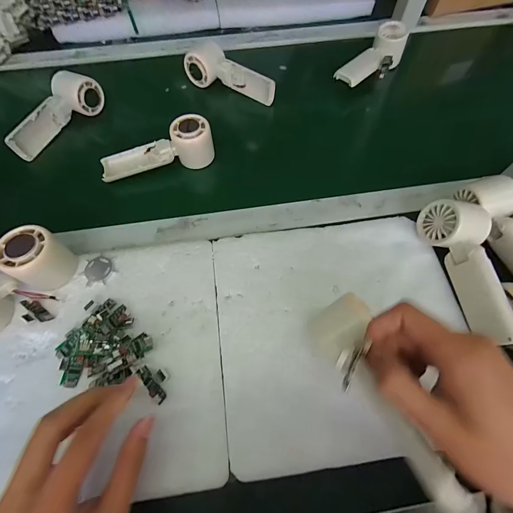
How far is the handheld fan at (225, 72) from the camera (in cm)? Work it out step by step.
Edges: (186, 52), (270, 106)
Physical span ≈ 17.6 cm
Apparent span = √((270 − 186)² + (106 − 52)²) = 100 px
Focal length ≈ 280 px
Depth = focal length × physical span / apparent span = 280 × 17.6 / 100 = 49.3 cm
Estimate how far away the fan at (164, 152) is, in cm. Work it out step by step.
Edges: (100, 160), (213, 143)
Physical span ≈ 17.1 cm
Apparent span = √((213 − 100)² + (160 − 143)²) = 114 px
Depth = focal length × physical span / apparent span = 280 × 17.1 / 114 = 42.0 cm
